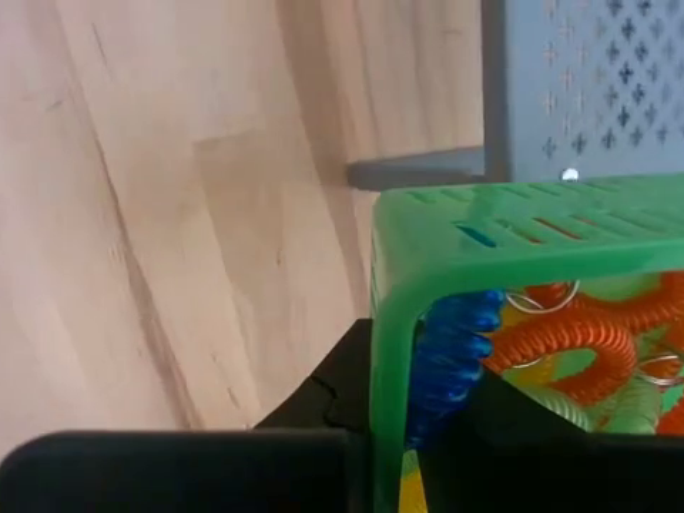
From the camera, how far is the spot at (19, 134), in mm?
~233 millimetres.

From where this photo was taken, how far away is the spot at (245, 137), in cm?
~27.6 centimetres.

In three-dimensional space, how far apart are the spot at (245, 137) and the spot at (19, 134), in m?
~0.113 metres.

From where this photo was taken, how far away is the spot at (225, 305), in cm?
~29.3 centimetres.

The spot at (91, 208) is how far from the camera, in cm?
~25.3 centimetres.

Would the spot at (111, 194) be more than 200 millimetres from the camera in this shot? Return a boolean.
True

